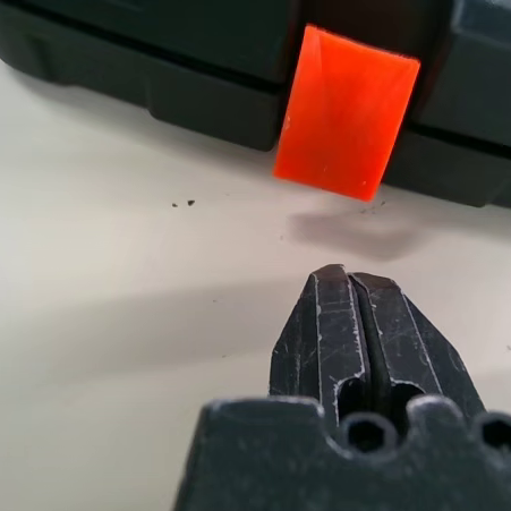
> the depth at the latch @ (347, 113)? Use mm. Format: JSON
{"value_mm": 113}
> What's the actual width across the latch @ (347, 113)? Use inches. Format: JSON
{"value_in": 1.1}
